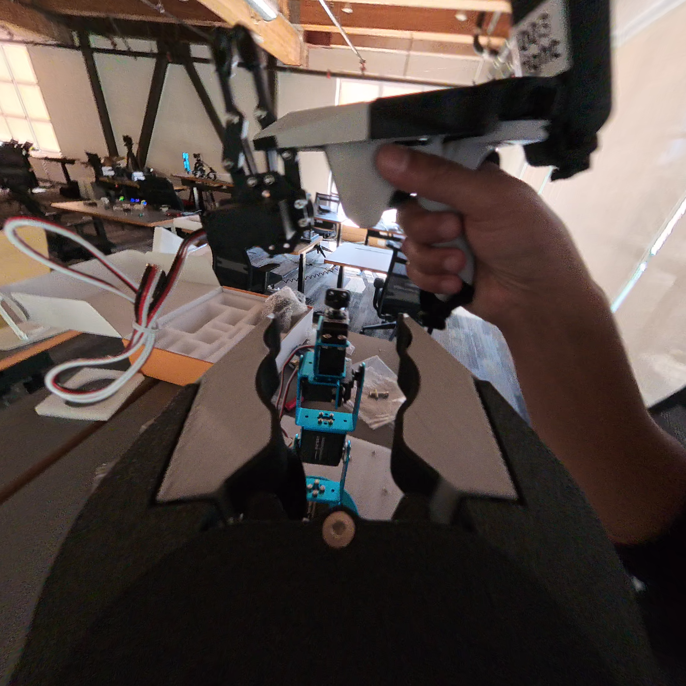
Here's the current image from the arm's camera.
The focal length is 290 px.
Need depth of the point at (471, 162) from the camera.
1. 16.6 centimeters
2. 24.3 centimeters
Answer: 1
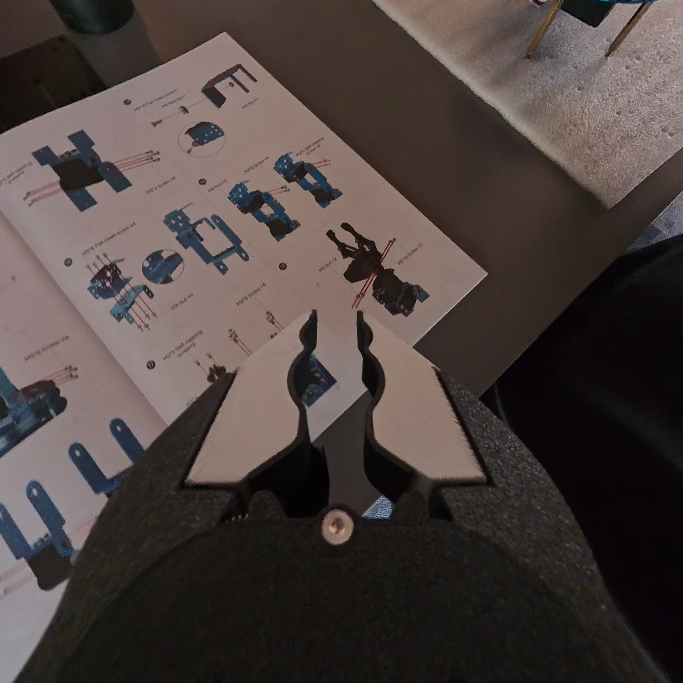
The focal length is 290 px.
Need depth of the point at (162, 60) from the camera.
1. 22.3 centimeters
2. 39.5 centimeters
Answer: 1
